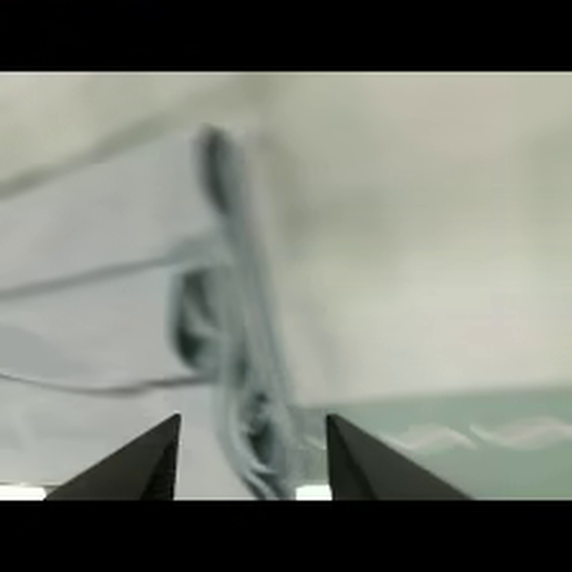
How much distance lies between pixel (455, 157) and pixel (486, 483), point to point?
a. 2.8 centimetres b. 12.3 centimetres c. 1.3 centimetres d. 5.9 centimetres
-> b
Do you think pixel (534, 223) or pixel (363, 381) is closer to the camera?
a. pixel (534, 223) b. pixel (363, 381)
-> a
how far is pixel (300, 430) from pixel (363, 381) in real life
a. 2.8 centimetres b. 1.8 centimetres c. 4.5 centimetres d. 1.1 centimetres
-> c
How far would I have to move to get from pixel (486, 241) to pixel (123, 328) in a straight line?
a. 4.9 centimetres b. 9.6 centimetres c. 18.7 centimetres
-> c
nearer the camera? pixel (486, 241) or pixel (486, 483)
a. pixel (486, 483) b. pixel (486, 241)
-> b
Between pixel (123, 328) and pixel (300, 430), what's closest to the camera?
a. pixel (300, 430) b. pixel (123, 328)
-> a
Tell me how far into the scene pixel (455, 157) sits, measured from the camera.
a. 88.8 centimetres b. 30.9 centimetres c. 18.2 centimetres d. 52.4 centimetres
-> c
